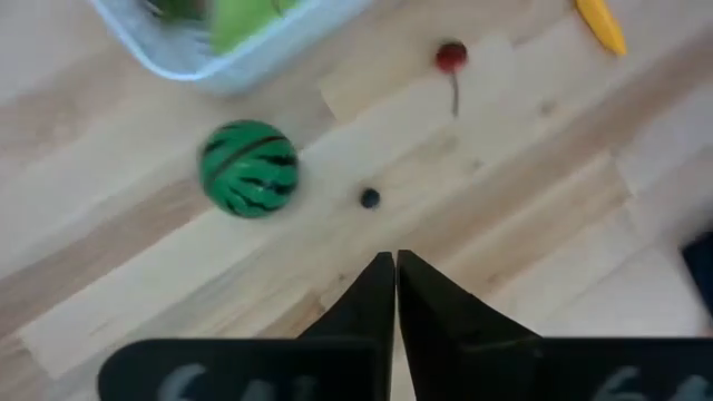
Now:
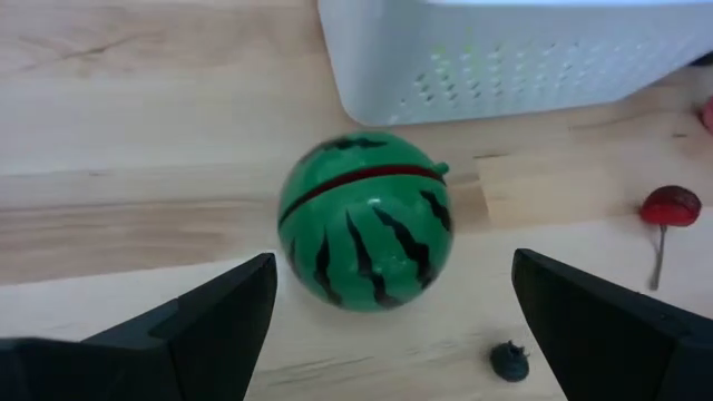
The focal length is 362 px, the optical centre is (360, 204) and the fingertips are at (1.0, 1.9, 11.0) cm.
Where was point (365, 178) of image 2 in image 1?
[228, 164]
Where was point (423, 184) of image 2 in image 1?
[258, 151]
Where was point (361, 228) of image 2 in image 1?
[236, 188]
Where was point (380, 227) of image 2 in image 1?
[245, 184]
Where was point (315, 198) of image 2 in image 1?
[215, 179]
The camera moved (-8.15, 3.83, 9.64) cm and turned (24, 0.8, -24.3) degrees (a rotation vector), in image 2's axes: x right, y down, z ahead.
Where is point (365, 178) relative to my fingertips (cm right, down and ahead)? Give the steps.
Match in image 1: (228, 164)
Lens distortion: small
Corrected for the turn = (228, 164) rotated by (-24, -0.8, 24.3) degrees = (217, 260)
Disparity in x = 217 - 365 = -148 px
Pixels from centre = 217 - 360 = -143 px
Depth = (focal length * move right - pixels from centre * move ahead) / disparity = (362 * (-8.15) - (-143) * 9.64) / (-148) = (-2950.3 - (-1378.52)) / (-148) = -1571.78 / (-148) = 10.6 cm
Right of the camera = (x - centre x) * depth / focal length = (365 - 360) * 10.6 / 362 = 0.1 cm
Down from the camera = (y - centre y) * depth / focal length = (178 - 204) * 10.6 / 362 = -0.8 cm
From the fingertips = (right, down, depth) - fingertips = (0.1, -0.8, 10.6) - (1.0, 1.9, 11.0) = (-0.9, -2.7, -0.4) cm
Between the fingers? no
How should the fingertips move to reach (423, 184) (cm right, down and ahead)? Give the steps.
Match in image 1: (258, 151)
Lens distortion: small
Corrected for the turn = (258, 151) rotated by (-24, -0.8, 24.3) degrees = (251, 261)
Disparity in x = 251 - 423 = -172 px
Pixels from centre = 251 - 360 = -109 px
Depth = (focal length * move right - pixels from centre * move ahead) / disparity = (362 * (-8.15) - (-109) * 9.64) / (-172) = (-2950.3 - (-1050.76)) / (-172) = -1899.54 / (-172) = 11.0 cm
Right of the camera = (x - centre x) * depth / focal length = (423 - 360) * 11.0 / 362 = 1.9 cm
Down from the camera = (y - centre y) * depth / focal length = (184 - 204) * 11.0 / 362 = -0.6 cm
From the fingertips = (right, down, depth) - fingertips = (1.9, -0.6, 11.0) - (1.0, 1.9, 11.0) = (0.9, -2.5, 0.0) cm
Between the fingers? no
